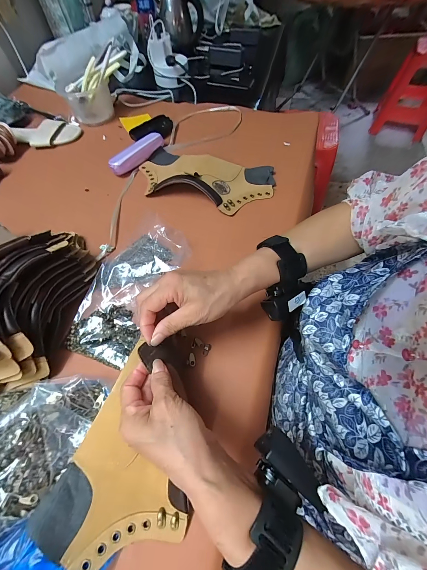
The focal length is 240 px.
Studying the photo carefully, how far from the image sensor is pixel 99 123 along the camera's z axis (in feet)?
2.079

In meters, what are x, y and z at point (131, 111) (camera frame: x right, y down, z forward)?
(-0.219, -0.463, 0.635)

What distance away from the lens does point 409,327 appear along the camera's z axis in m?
0.195

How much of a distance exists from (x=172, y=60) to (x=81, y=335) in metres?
0.757

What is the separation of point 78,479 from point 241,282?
289 mm

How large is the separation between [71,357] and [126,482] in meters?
0.185

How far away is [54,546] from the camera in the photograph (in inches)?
9.47

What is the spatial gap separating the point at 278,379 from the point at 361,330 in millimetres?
158

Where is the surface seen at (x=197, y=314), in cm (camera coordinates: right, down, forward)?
(-1.7, 3.1, 24.9)

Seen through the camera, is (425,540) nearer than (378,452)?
Yes

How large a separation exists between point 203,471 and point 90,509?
0.177m

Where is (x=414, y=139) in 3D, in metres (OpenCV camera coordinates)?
(1.353, -0.980, 1.596)

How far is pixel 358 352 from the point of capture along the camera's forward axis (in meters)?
0.231

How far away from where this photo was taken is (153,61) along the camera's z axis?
67.6 centimetres

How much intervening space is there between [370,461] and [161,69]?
94.7 centimetres

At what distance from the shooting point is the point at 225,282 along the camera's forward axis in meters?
0.258

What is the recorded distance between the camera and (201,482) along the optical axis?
181mm

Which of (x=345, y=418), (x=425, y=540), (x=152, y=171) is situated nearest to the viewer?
(x=425, y=540)

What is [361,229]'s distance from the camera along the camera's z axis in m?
0.273

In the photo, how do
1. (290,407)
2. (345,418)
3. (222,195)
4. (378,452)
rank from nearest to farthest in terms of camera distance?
(378,452) → (345,418) → (290,407) → (222,195)

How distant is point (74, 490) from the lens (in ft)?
0.865

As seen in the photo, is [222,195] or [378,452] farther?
[222,195]

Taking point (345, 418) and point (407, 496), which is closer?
point (407, 496)
